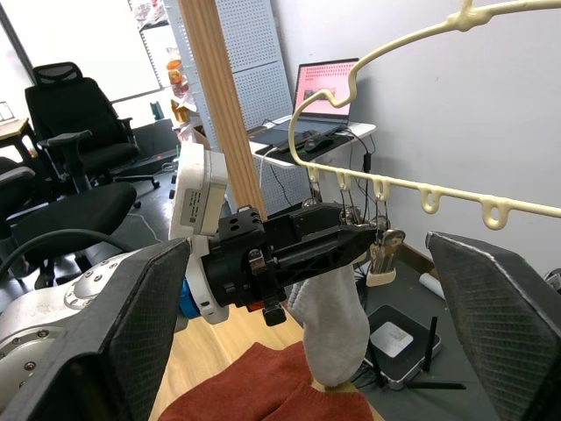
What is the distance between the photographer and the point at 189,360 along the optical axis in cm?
43.2

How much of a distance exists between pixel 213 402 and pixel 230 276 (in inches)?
9.15

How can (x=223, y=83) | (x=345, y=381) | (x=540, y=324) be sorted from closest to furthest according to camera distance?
(x=540, y=324) < (x=345, y=381) < (x=223, y=83)

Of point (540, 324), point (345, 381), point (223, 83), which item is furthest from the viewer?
point (223, 83)

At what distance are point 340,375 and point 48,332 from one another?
0.859 feet

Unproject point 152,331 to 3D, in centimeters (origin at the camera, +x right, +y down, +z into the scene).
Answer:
(-2.8, 2.7, 7.5)

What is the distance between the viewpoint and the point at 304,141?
1.15 metres

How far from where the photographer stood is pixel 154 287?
77 mm

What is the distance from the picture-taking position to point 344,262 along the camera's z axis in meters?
0.22

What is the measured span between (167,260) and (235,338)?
39.6cm

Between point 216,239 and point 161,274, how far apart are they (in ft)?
0.44

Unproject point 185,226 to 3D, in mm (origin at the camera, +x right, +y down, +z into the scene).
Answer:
(-55, 11, 198)

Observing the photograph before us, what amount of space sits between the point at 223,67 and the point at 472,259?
0.48m

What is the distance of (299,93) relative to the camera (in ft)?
4.79

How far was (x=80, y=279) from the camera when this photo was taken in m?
0.24

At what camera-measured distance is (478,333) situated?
0.08 meters

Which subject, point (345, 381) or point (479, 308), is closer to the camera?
point (479, 308)

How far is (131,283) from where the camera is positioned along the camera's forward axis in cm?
7.2

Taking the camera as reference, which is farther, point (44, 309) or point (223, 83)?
point (223, 83)

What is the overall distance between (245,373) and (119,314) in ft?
1.21

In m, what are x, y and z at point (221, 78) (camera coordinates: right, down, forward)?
(-0.085, -0.189, 0.496)

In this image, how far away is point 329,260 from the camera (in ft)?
0.72

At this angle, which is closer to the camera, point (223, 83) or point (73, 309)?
point (73, 309)
